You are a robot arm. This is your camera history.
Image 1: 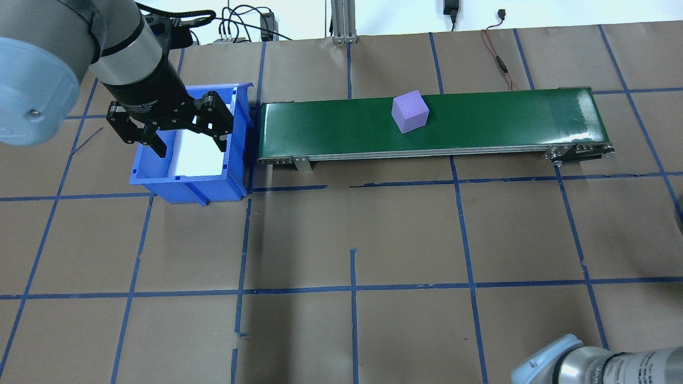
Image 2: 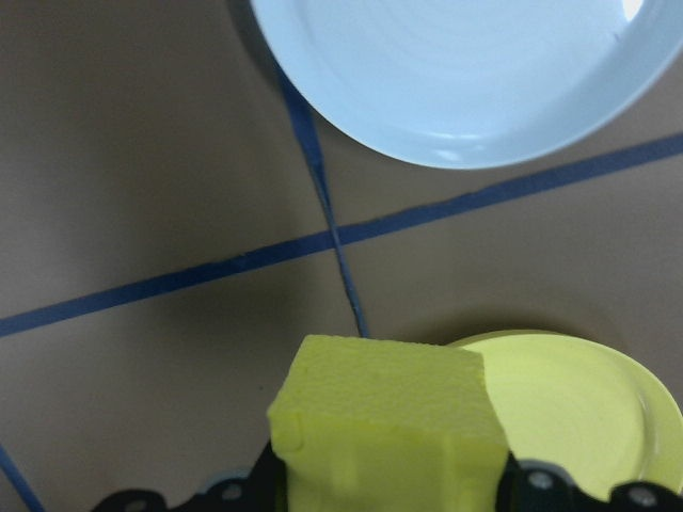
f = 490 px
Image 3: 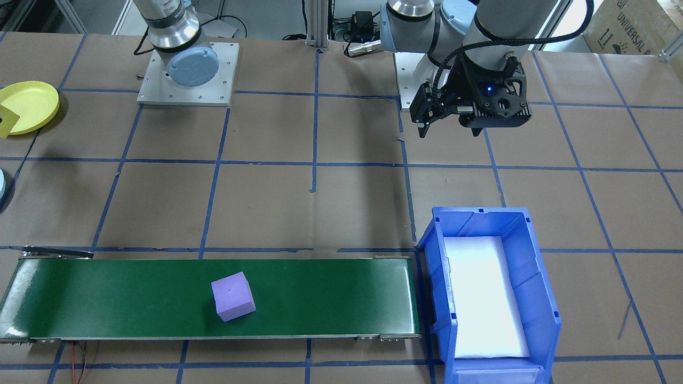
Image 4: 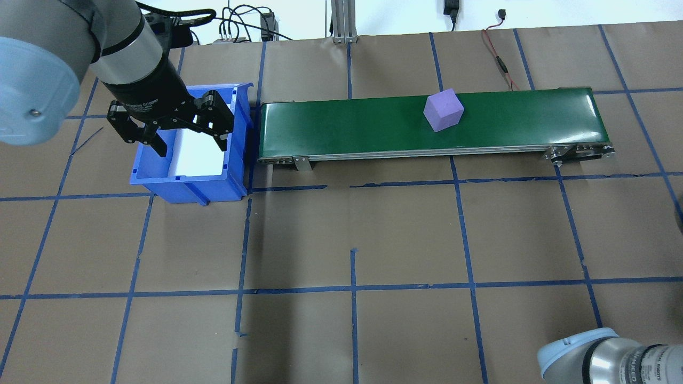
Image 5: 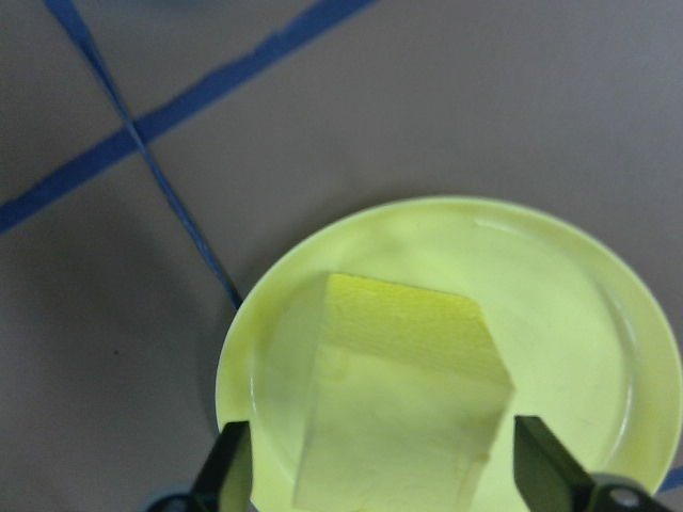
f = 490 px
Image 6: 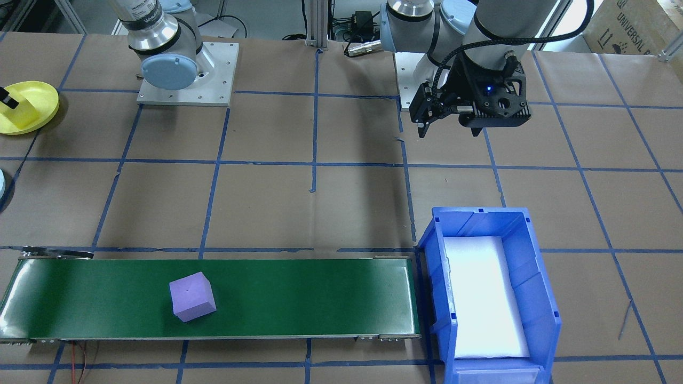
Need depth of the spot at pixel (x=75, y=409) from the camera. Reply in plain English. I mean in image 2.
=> Around 30.1 centimetres.
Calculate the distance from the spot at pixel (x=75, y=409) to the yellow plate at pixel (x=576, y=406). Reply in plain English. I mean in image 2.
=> About 29.9 centimetres apart.
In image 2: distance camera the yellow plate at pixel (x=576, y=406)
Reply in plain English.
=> 28.5 centimetres, roughly.
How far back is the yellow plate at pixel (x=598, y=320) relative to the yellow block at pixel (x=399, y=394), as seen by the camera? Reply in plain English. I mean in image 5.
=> That's about 4.9 centimetres.
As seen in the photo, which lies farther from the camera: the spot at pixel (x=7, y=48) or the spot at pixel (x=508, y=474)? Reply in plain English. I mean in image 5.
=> The spot at pixel (x=508, y=474) is the more distant one.
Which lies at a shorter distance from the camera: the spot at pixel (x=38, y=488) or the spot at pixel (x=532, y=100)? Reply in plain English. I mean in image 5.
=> The spot at pixel (x=532, y=100) is closer to the camera.
